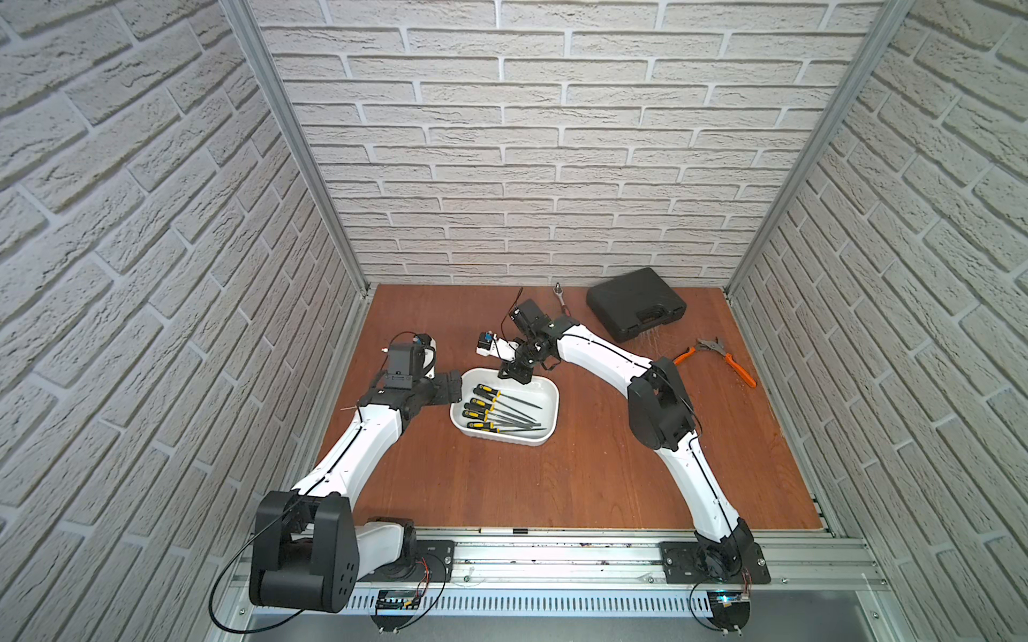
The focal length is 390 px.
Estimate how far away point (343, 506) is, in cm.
41.7
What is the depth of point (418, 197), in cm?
103.1
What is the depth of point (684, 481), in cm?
64.1
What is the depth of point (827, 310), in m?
0.872
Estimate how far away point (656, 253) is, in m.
1.180
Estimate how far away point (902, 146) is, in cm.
69.7
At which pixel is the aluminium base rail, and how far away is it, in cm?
(560, 576), 75.2 cm
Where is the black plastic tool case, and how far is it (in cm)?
(628, 306), 113.9 cm
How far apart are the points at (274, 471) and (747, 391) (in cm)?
114.6
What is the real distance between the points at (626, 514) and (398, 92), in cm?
102.2
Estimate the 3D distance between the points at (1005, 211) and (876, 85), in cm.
38.1
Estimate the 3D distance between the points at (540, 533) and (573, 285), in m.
0.726
